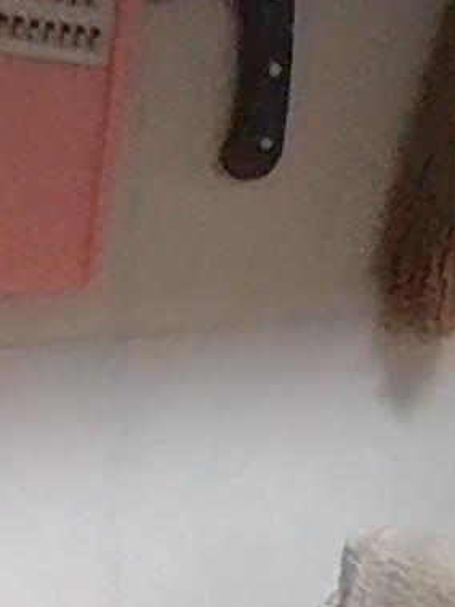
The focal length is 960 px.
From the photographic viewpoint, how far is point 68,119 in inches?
17.18

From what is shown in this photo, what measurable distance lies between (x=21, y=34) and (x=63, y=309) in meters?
0.139

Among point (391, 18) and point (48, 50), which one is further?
point (391, 18)

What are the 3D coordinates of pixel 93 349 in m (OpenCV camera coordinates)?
(-0.073, 0.025, 0.514)

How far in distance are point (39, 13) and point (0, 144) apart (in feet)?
0.200

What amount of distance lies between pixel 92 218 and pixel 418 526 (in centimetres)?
42.9

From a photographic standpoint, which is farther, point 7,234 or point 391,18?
point 391,18

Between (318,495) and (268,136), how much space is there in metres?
0.328

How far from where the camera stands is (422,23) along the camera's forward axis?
0.497 meters

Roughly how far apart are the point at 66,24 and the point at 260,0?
109mm

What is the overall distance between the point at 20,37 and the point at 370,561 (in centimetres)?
27.6

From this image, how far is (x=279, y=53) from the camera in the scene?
492mm

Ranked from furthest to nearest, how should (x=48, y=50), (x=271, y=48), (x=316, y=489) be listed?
(x=316, y=489) → (x=271, y=48) → (x=48, y=50)

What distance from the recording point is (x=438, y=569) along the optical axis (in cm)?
40.3

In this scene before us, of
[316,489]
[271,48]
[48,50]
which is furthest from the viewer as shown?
[316,489]

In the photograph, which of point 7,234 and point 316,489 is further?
point 316,489

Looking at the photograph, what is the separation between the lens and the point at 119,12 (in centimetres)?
43.8

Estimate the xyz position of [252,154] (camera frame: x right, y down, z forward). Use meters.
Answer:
(0.013, -0.080, 0.511)

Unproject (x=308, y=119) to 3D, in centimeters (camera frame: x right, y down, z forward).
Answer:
(5.0, -11.6, 59.9)

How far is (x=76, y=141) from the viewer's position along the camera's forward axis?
44.1 cm

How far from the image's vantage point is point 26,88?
0.421 m

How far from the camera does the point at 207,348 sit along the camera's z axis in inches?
22.71

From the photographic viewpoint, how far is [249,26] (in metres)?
0.488
